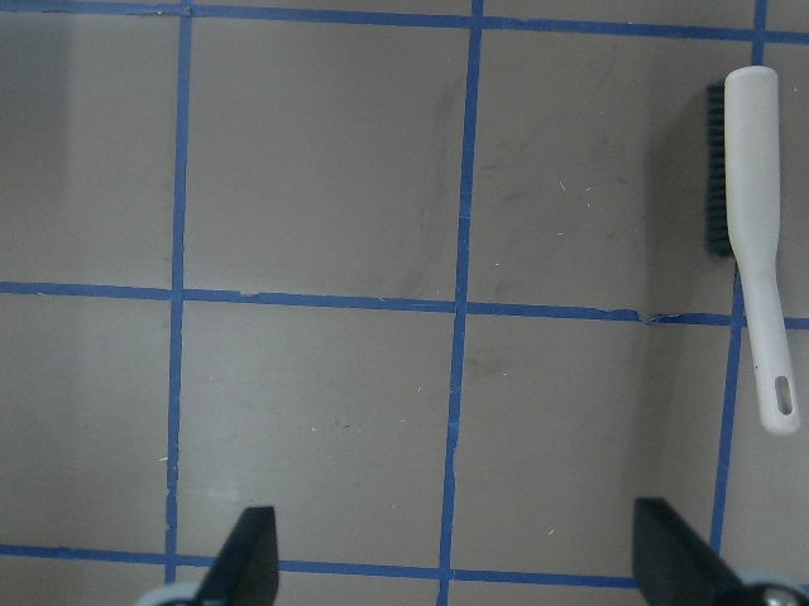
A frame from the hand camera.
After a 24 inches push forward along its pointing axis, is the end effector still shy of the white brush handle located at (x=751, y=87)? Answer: no
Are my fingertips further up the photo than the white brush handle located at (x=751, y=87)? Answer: No.
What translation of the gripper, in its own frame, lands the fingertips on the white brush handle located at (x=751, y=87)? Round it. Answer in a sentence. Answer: You'd move 10 inches to the right, 8 inches up and 12 inches forward.
